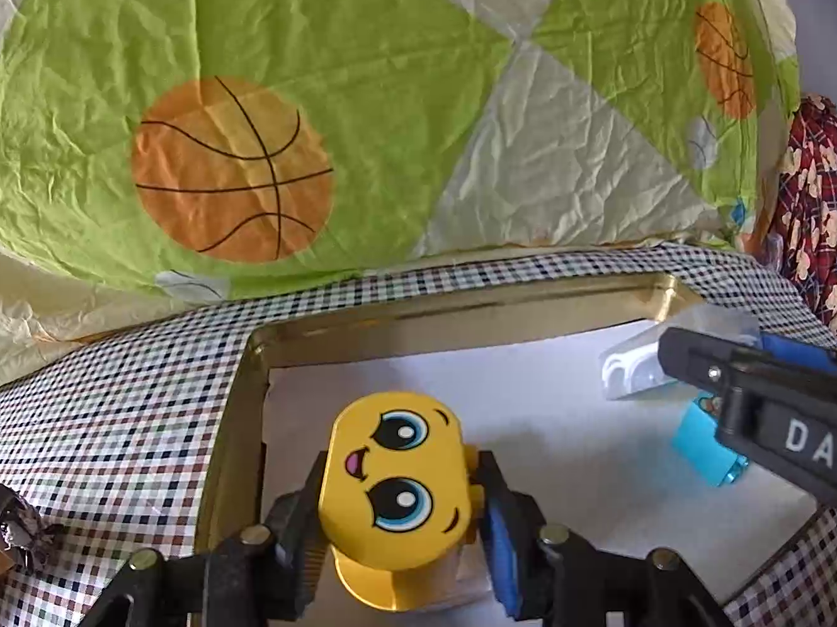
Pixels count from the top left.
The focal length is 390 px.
What gripper opening do I need for the yellow smiley-face block located at 396,498, in millimeters? Digits only.
39

How far is the yellow smiley-face block located at 396,498 from where the picture was taken, in millimeters? Digits only.
92

